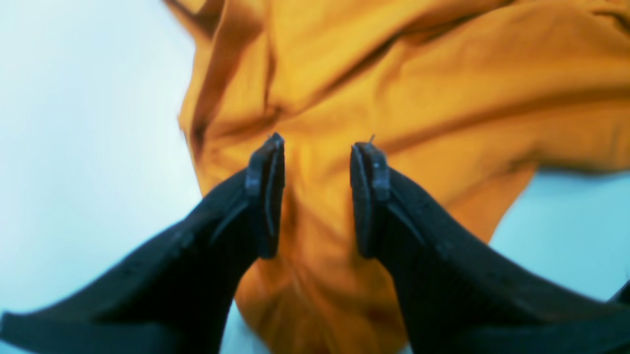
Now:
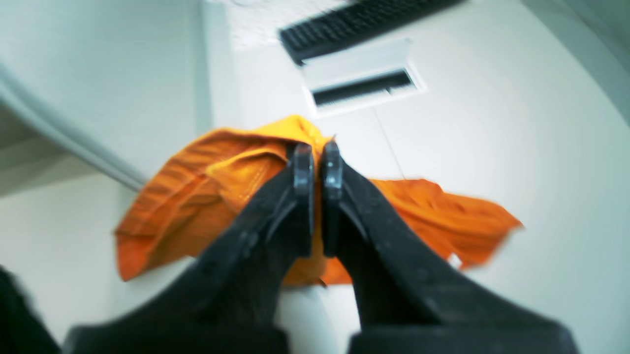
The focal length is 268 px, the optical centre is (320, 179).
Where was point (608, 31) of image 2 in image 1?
out of view
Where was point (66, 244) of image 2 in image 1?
out of view
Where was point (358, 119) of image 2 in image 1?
out of view
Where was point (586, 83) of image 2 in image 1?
out of view
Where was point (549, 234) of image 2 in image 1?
out of view
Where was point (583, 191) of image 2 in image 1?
out of view
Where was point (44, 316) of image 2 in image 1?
out of view
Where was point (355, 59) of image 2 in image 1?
out of view
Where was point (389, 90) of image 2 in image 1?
out of view
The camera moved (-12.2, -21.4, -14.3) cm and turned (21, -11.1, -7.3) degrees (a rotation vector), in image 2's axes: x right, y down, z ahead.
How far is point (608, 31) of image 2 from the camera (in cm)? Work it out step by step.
In image 1: out of view, so can't triangulate
Depth ≈ 54.0 cm
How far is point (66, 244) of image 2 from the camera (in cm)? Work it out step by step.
In image 1: out of view, so can't triangulate
Depth ≈ 47.2 cm
